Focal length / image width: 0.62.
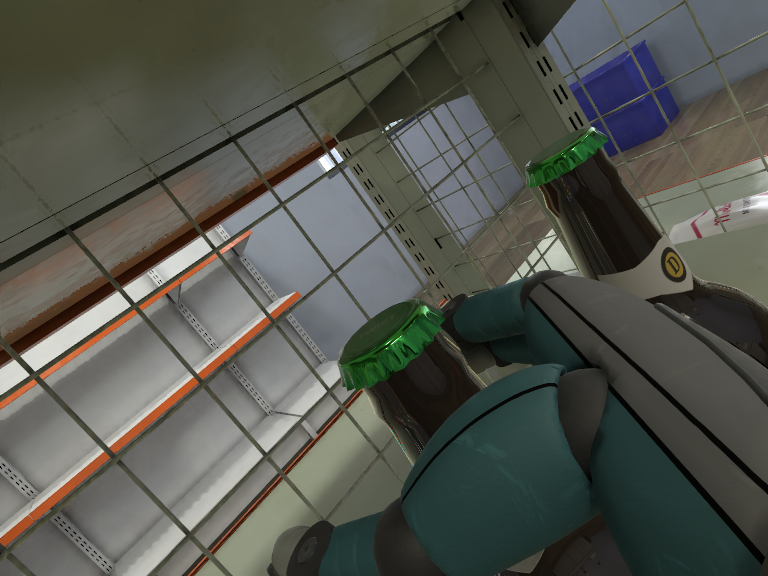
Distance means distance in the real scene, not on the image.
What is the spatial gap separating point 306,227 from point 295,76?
2773 millimetres

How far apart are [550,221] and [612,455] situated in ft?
1.571

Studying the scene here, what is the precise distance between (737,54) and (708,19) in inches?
10.72

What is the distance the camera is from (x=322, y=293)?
301.2 centimetres

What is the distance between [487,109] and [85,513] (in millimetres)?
2495

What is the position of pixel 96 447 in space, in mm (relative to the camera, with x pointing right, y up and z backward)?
(-1303, -723, -2186)

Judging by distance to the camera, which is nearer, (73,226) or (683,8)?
(73,226)

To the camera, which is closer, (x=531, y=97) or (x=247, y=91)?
(x=247, y=91)

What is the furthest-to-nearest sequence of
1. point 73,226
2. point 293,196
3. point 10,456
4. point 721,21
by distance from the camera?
1. point 721,21
2. point 10,456
3. point 293,196
4. point 73,226

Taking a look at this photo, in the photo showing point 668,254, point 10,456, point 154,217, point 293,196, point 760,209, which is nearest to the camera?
point 668,254

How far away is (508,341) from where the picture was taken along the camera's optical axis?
0.149 m

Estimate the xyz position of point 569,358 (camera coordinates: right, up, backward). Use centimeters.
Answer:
(3.2, -1.2, -8.4)

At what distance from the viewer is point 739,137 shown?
88.55 inches

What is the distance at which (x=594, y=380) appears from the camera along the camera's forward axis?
0.245 feet

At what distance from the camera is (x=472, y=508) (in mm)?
75

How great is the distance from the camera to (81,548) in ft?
6.907

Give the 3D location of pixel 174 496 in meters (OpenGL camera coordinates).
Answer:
(-1.024, -1.019, -2.357)

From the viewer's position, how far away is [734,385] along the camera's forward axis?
6.1 centimetres

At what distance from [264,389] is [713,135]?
2.714 meters

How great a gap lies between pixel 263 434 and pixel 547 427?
8.345 ft

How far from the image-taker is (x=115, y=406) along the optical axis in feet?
7.510

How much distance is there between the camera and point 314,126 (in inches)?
20.82

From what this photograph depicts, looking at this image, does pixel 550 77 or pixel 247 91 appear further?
pixel 550 77
